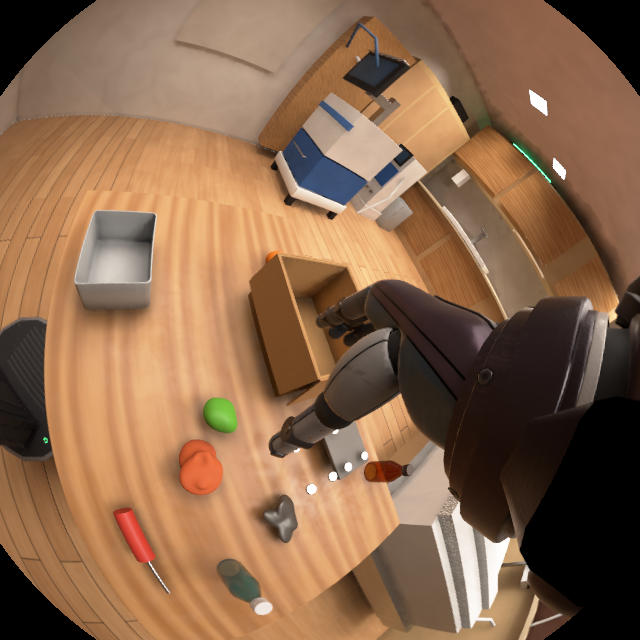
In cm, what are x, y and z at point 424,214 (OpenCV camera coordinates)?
(180.5, -182.2, 350.8)

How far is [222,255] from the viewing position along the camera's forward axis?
1.593 ft

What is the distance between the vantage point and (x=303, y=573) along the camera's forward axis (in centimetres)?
25.2

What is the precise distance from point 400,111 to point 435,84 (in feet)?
2.24

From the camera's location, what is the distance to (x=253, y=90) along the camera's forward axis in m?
1.70

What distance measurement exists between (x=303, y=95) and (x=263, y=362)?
9.208ft

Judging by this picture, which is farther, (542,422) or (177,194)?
(177,194)

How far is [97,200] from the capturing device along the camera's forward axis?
12.28 inches

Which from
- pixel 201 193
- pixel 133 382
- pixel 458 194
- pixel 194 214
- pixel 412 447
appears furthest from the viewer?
pixel 458 194

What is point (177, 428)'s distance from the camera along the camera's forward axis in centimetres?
28.5

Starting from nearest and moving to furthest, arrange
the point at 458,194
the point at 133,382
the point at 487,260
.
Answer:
1. the point at 133,382
2. the point at 487,260
3. the point at 458,194

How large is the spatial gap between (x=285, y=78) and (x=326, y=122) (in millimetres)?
1017

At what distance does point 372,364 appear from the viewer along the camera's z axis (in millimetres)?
75

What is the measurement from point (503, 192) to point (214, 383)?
424.6cm

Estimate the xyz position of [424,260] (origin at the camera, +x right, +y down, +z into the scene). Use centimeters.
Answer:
(175.7, -100.0, 360.4)

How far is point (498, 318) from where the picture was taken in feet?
9.04

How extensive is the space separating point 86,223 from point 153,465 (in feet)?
1.58

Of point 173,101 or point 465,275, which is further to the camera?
point 465,275

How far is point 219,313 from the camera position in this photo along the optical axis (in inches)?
16.65

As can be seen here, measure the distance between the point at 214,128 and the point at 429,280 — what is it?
3872mm

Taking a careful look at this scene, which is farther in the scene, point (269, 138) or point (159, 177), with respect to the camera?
point (269, 138)

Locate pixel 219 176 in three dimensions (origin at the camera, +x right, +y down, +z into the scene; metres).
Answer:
(-0.914, -1.304, 1.727)

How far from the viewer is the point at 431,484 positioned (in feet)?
2.69
